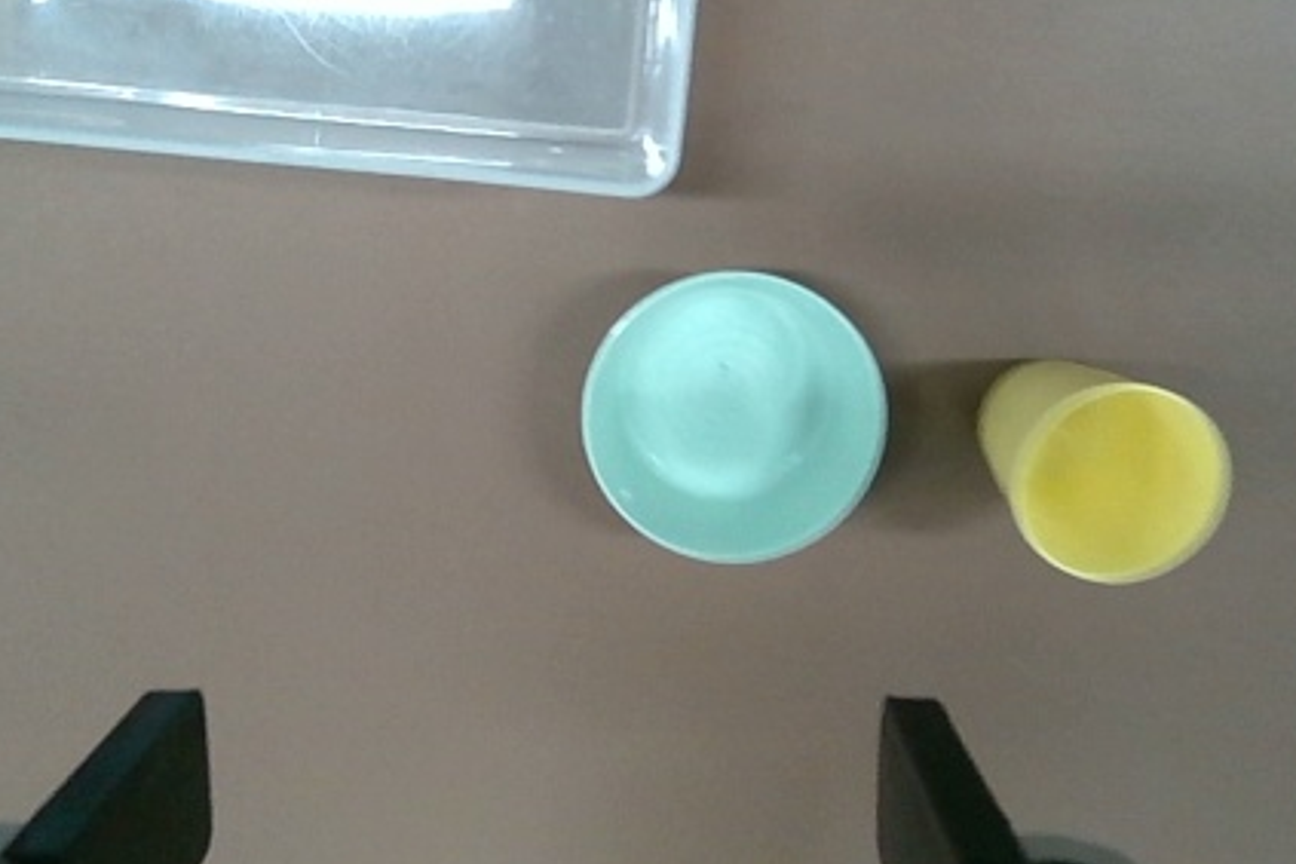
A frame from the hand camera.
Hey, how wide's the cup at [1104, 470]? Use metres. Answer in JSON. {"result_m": 0.093}
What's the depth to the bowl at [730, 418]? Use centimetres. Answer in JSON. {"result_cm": 51.5}
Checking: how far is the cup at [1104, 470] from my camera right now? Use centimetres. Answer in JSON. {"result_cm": 48.7}
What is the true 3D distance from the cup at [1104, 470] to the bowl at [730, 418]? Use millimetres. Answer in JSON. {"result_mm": 155}
